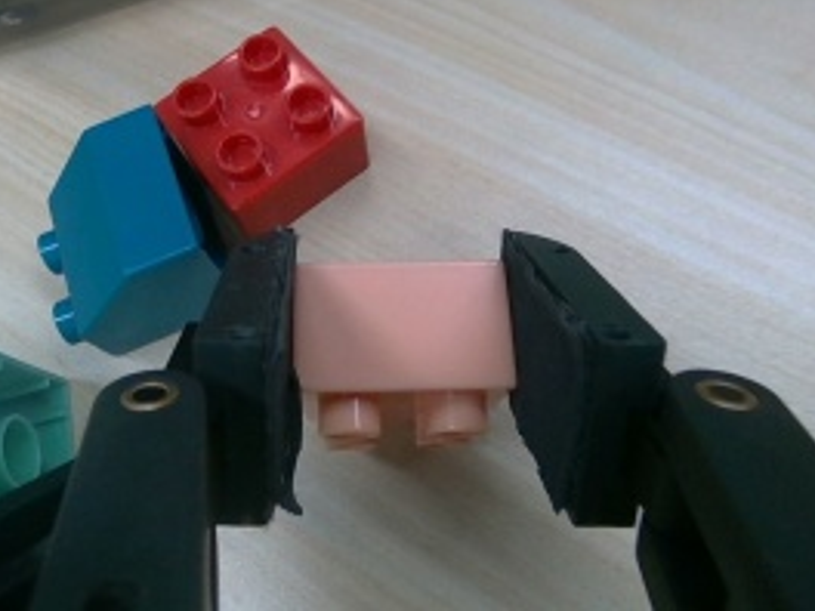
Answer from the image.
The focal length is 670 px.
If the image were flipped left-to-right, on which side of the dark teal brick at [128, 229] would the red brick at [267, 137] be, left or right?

left

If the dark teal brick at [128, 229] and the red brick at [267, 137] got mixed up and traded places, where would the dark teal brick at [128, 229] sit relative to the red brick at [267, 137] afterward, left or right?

right

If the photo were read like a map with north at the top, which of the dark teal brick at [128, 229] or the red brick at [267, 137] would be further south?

the dark teal brick

